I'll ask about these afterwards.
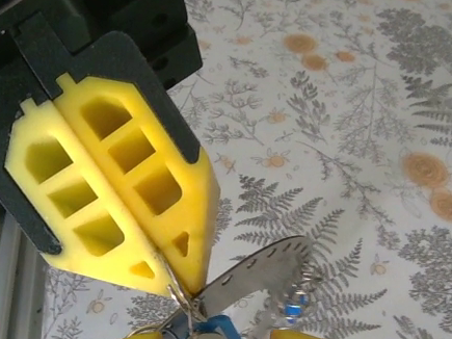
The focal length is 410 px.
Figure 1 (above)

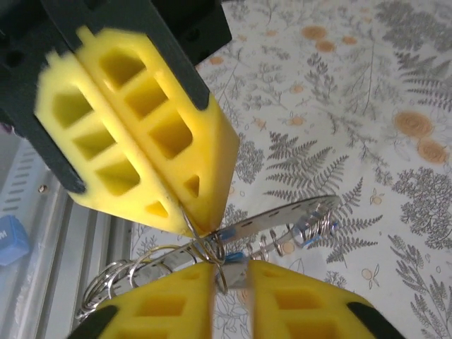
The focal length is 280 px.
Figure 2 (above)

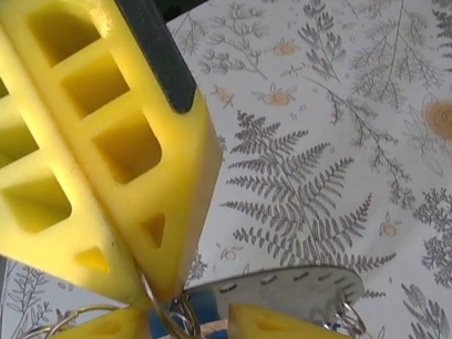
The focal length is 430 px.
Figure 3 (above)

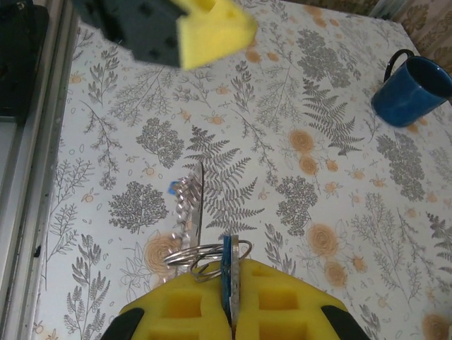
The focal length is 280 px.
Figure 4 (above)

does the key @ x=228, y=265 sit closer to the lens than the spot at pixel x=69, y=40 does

yes

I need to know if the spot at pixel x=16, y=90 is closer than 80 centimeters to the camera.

yes

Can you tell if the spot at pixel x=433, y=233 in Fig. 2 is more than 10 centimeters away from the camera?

yes

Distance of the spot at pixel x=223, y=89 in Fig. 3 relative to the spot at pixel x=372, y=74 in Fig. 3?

The distance is about 12.5 centimeters.

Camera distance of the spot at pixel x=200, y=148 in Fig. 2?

It's roughly 7.8 centimeters from the lens.

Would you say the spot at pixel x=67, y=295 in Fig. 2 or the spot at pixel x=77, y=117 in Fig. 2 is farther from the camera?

It's the spot at pixel x=67, y=295 in Fig. 2.

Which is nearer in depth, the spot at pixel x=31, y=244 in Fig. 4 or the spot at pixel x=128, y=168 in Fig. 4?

The spot at pixel x=31, y=244 in Fig. 4.

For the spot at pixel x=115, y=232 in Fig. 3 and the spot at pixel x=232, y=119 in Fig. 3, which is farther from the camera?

That would be the spot at pixel x=232, y=119 in Fig. 3.

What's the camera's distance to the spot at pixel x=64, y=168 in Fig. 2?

About 8.0 centimeters from the camera.

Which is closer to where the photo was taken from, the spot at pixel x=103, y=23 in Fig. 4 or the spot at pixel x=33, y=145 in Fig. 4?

The spot at pixel x=103, y=23 in Fig. 4 is in front.

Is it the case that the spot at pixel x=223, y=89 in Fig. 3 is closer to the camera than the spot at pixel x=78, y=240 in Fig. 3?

no

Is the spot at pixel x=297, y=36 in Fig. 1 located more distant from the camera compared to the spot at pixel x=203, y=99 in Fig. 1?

yes

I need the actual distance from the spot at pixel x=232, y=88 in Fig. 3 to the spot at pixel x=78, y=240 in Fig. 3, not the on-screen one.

Around 28.2 centimeters.

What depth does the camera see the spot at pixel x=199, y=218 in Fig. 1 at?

It's about 10.7 centimeters away.

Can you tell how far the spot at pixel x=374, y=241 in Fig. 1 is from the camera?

Its depth is about 31.1 centimeters.

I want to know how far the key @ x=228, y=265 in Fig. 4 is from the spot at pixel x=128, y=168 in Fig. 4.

About 27.5 centimeters apart.

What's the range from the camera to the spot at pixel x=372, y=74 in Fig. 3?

It's about 36.7 centimeters away.

